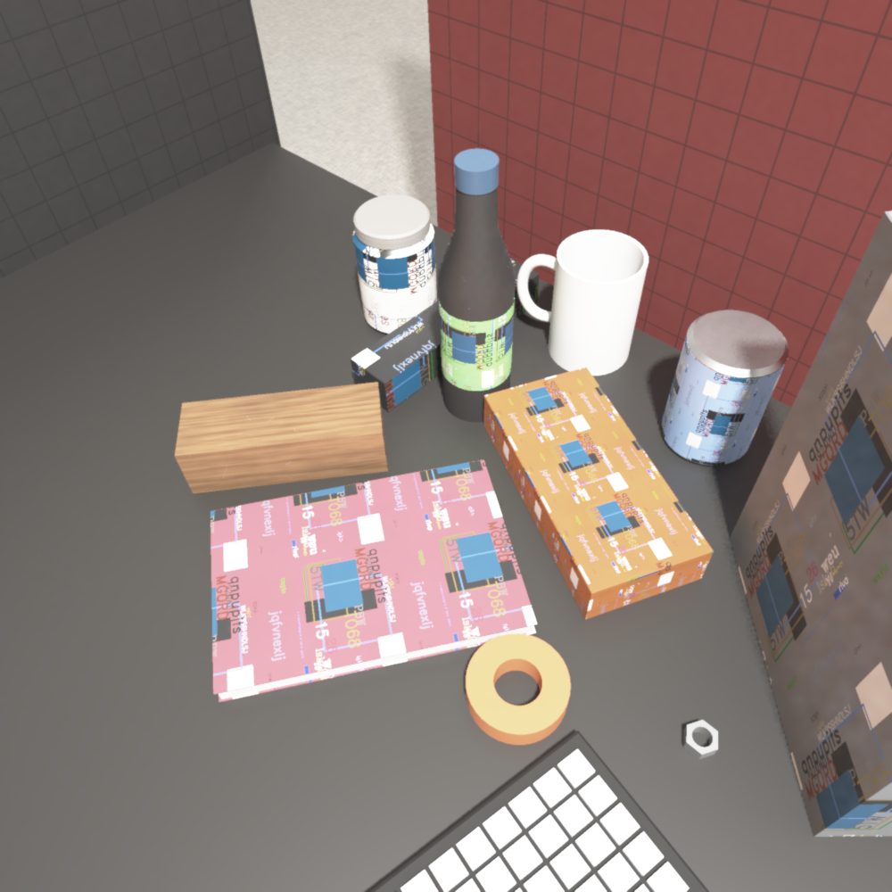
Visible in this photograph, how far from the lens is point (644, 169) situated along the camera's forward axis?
100.3 centimetres

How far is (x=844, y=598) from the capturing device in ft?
1.319

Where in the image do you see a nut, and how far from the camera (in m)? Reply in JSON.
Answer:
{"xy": [705, 730], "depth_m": 0.478}

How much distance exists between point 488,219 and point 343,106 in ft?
7.494

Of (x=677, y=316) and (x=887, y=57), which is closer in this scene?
(x=887, y=57)

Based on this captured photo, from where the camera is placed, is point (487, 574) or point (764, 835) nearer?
point (764, 835)

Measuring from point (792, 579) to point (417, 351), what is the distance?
35.5cm

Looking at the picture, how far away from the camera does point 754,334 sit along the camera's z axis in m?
0.562

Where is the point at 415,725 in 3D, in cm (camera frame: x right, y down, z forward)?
(-2.0, 18.4, 49.2)

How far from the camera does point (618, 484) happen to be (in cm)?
56.3

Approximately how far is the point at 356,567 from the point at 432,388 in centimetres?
20.5

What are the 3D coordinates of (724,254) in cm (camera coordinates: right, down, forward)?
(37.0, -25.4, 99.5)

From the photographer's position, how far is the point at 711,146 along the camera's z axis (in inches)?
36.16

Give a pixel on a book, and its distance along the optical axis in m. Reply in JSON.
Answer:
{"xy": [360, 579], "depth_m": 0.546}

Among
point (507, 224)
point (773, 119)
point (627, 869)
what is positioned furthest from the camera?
point (507, 224)

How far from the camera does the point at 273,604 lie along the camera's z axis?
0.536m

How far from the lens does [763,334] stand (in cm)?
56.1

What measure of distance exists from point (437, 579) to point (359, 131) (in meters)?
2.210

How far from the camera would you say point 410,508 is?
58.5 cm
